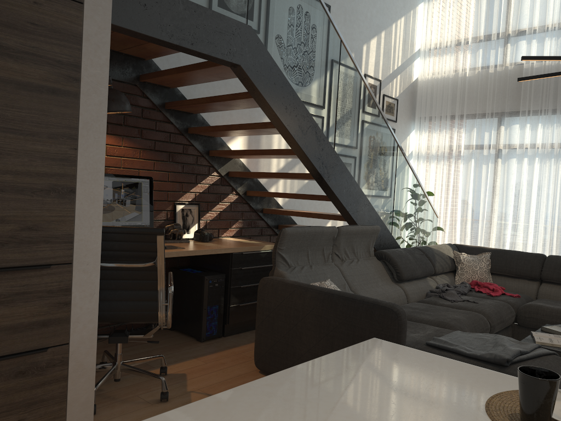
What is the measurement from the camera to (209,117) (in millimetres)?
4438

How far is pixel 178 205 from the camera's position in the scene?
4235 mm

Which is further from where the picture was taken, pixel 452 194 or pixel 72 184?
pixel 452 194

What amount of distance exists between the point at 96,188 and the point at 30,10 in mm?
778

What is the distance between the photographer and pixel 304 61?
3.60 m

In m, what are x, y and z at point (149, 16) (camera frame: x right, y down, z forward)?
(-0.69, -1.02, 2.56)

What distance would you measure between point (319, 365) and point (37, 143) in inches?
62.6

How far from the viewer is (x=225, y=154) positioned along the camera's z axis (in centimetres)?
430

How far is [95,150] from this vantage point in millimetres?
2224

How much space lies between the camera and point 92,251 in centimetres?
225

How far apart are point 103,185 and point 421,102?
19.5 feet

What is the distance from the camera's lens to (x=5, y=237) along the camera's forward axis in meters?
1.97

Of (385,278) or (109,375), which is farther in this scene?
(385,278)

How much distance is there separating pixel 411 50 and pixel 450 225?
8.65ft

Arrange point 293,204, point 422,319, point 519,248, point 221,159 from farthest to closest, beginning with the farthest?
point 519,248, point 293,204, point 221,159, point 422,319

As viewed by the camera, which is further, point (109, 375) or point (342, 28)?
point (342, 28)

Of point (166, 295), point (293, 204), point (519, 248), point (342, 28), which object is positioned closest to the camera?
point (166, 295)

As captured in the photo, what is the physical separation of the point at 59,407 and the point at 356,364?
1.69 meters

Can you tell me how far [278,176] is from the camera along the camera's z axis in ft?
13.9

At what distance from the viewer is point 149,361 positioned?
302 cm

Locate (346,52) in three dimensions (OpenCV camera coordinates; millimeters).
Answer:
(542, -1293, 3988)

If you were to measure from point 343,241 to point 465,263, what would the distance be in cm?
172

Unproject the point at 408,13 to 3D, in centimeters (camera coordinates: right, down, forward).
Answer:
(186, -285, 705)
